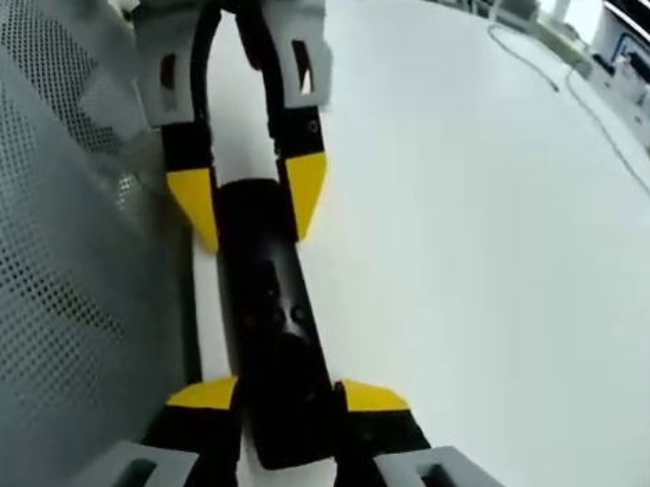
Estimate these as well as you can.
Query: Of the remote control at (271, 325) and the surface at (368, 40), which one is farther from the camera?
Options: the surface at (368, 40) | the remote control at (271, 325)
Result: the surface at (368, 40)
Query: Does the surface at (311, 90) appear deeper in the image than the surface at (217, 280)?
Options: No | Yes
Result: No
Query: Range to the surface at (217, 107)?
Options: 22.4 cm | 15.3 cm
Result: 22.4 cm
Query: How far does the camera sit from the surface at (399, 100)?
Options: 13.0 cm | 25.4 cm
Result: 25.4 cm
